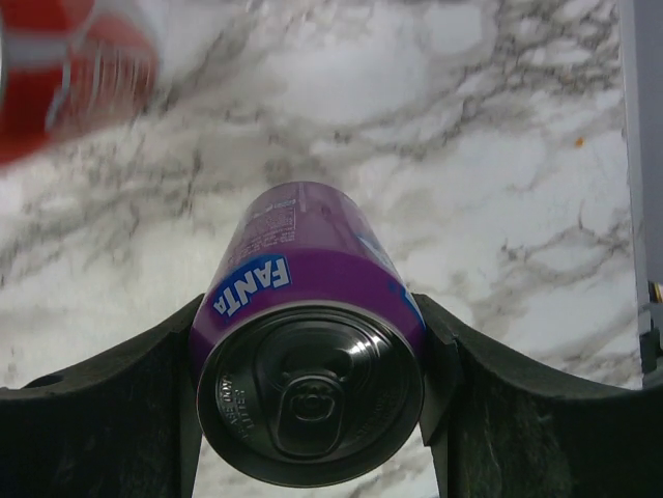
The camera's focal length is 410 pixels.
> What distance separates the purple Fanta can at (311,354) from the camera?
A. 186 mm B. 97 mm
B. 97 mm
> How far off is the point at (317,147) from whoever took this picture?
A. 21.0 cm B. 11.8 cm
A. 21.0 cm
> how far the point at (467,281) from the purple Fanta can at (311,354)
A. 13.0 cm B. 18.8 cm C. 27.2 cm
B. 18.8 cm
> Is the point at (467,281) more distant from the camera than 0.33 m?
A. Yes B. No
B. No
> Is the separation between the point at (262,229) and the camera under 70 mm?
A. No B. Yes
A. No
